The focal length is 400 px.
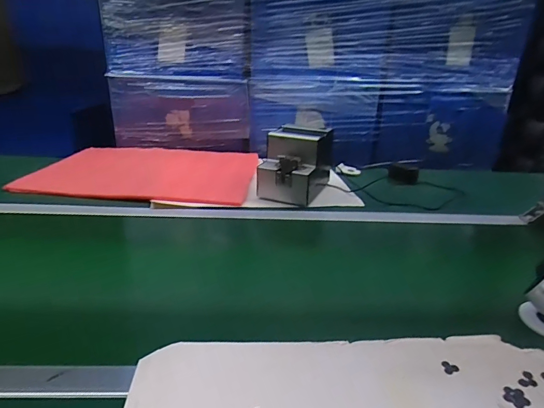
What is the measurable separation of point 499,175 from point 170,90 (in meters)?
0.925

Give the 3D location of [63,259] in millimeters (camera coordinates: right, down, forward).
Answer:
(-582, 154, 1117)

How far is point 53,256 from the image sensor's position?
43.43 inches

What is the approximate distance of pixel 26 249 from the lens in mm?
1070

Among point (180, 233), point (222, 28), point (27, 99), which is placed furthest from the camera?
point (27, 99)

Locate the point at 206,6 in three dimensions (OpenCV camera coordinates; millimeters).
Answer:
(-181, -545, 1106)

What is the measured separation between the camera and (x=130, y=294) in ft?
3.969

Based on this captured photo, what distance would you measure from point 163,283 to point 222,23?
2.619ft

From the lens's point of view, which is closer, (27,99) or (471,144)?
(471,144)

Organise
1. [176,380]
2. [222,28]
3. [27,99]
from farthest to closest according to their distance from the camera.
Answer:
[27,99], [222,28], [176,380]

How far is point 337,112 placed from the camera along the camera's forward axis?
1.227 metres

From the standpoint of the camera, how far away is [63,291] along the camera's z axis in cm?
111.3

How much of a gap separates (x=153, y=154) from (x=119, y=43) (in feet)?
1.061

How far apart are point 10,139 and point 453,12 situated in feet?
7.882

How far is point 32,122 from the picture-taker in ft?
8.056

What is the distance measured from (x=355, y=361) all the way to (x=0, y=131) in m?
2.560

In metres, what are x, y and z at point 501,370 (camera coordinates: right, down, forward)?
(0.267, 0.194, 0.465)

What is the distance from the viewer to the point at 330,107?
3.988ft

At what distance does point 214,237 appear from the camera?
129.3cm

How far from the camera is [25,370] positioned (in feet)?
1.413

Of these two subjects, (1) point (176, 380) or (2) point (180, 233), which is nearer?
(1) point (176, 380)

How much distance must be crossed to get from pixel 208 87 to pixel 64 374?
3.054ft

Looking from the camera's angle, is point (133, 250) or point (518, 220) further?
point (133, 250)
